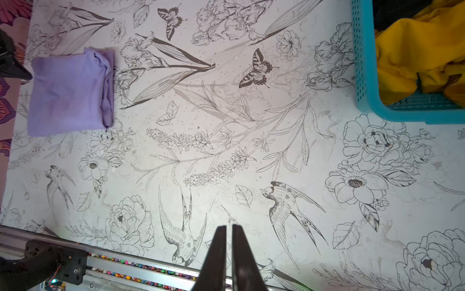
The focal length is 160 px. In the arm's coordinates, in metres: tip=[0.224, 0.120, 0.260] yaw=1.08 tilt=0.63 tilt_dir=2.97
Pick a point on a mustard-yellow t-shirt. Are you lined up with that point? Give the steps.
Mustard-yellow t-shirt: pixel (407, 58)
Spot straight below the gripper: (229, 235)
Gap right in the picture ≈ 0.232 m
Gap up in the picture ≈ 0.189 m
Picture right, in the arm's axes = (cos(yaw), sin(yaw)) = (cos(1.08), sin(1.08)) = (0.471, 0.882)
Picture up, in the arm's axes = (-sin(yaw), cos(yaw)) = (-0.882, 0.471)
Move = gap right × picture right + gap up × picture up = 0.232 × (0.471, 0.882) + 0.189 × (-0.882, 0.471) = (-0.057, 0.294) m
Target = tip + move = (0.224, 0.120) + (-0.057, 0.294) = (0.167, 0.414) m
Distance to move = √((-0.057)² + 0.294²) = 0.299 m
Lined up (within 0.02 m)? 0.299 ≥ 0.02, so no
